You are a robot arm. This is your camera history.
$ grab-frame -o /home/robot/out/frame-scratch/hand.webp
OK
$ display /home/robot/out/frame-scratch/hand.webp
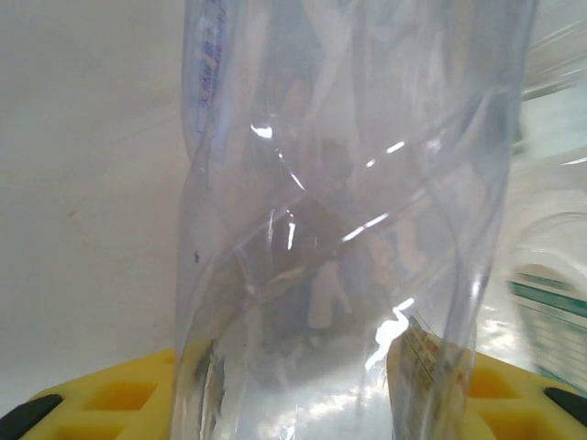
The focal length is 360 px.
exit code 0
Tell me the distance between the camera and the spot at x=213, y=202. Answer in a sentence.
The depth is 11.7 cm.
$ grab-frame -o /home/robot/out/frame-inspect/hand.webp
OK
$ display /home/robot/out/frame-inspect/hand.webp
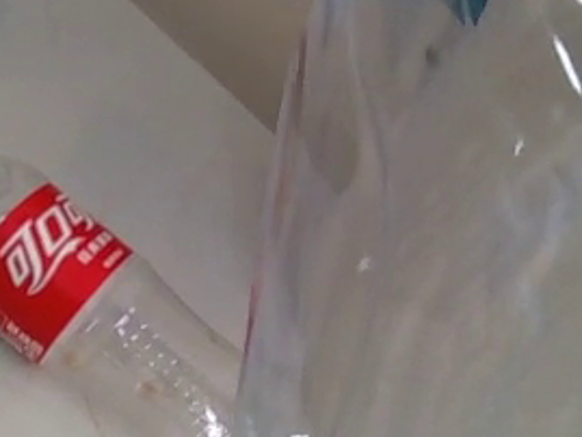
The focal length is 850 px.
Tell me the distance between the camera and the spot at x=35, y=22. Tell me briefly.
53.0 cm from the camera.
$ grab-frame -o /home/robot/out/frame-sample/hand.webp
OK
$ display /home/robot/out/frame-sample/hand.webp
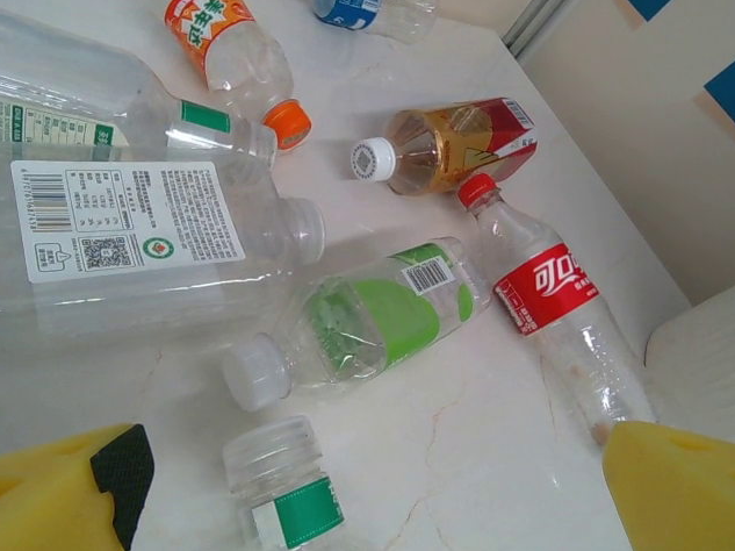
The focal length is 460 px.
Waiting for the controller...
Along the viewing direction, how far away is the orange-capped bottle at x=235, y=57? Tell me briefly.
Approximately 29.3 cm.
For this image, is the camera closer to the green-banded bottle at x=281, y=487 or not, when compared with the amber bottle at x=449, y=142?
yes
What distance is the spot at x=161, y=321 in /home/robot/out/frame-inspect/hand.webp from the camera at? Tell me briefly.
34.5 cm from the camera.
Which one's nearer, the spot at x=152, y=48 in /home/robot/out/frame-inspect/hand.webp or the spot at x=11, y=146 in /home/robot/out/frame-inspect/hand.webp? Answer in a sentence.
The closer one is the spot at x=11, y=146 in /home/robot/out/frame-inspect/hand.webp.
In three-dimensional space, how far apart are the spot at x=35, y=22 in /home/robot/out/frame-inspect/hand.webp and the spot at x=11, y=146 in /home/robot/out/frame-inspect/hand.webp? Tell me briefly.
Around 11.9 cm, point to point.
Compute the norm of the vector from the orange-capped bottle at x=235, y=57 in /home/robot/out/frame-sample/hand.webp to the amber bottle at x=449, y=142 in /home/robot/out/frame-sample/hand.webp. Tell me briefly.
Roughly 15.7 cm.
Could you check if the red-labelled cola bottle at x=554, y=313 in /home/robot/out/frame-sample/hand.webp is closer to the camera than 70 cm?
yes
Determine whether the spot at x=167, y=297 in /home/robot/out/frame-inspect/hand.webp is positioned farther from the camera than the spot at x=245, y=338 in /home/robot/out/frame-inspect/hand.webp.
no
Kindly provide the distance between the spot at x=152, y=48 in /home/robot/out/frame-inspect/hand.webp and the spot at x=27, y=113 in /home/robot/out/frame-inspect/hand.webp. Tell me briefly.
Straight line: 14.5 cm.
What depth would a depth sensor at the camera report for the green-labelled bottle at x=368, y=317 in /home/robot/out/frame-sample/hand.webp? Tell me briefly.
About 22.4 cm from the camera.
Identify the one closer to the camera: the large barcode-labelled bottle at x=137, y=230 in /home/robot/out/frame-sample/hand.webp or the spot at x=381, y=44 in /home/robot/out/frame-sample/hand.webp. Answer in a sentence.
The large barcode-labelled bottle at x=137, y=230 in /home/robot/out/frame-sample/hand.webp is in front.
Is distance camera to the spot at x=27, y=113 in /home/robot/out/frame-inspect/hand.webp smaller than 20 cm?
no
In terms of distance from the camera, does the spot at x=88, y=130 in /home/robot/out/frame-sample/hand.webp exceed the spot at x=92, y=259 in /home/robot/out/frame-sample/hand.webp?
yes
